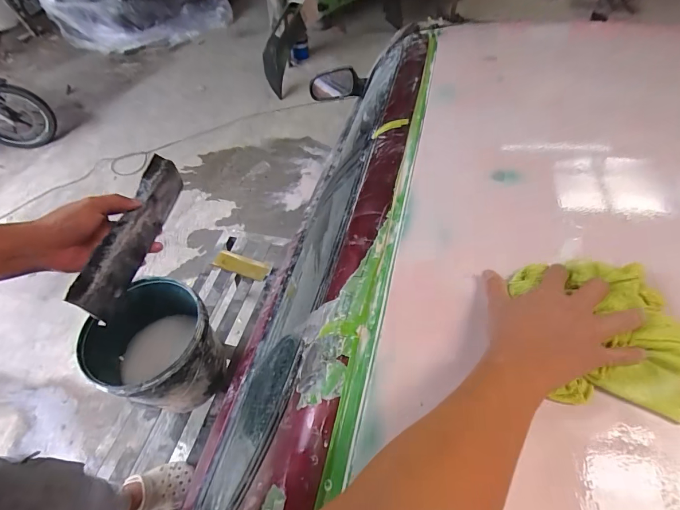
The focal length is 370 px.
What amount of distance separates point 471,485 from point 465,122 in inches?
22.92

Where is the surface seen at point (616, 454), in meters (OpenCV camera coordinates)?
(0.247, 0.178, 0.332)

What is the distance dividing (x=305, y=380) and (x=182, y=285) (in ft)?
2.345

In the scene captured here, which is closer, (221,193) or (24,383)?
(24,383)

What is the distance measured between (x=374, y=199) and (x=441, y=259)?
0.147 meters

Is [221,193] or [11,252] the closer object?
[11,252]

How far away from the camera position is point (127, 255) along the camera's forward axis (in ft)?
1.543

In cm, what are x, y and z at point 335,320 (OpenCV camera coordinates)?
(-0.6, 8.0, 45.5)

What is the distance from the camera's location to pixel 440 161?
59.3 centimetres

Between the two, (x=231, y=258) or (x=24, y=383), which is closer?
(x=231, y=258)

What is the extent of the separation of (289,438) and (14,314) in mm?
2448

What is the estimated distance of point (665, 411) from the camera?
34.2cm

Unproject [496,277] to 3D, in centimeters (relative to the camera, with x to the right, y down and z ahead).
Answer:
(18.1, 2.6, 43.0)

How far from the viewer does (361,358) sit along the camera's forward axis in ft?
1.376

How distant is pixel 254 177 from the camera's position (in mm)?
2483

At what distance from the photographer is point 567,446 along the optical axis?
0.339 m

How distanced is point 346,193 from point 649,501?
637 millimetres

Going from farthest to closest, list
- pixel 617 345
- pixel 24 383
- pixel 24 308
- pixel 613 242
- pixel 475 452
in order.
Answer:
1. pixel 24 308
2. pixel 24 383
3. pixel 613 242
4. pixel 617 345
5. pixel 475 452

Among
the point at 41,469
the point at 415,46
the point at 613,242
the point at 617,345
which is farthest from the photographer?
the point at 415,46

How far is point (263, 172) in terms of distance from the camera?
8.115ft

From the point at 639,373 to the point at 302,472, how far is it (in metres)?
0.339

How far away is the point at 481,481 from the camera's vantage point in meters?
0.232

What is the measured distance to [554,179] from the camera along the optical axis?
488mm
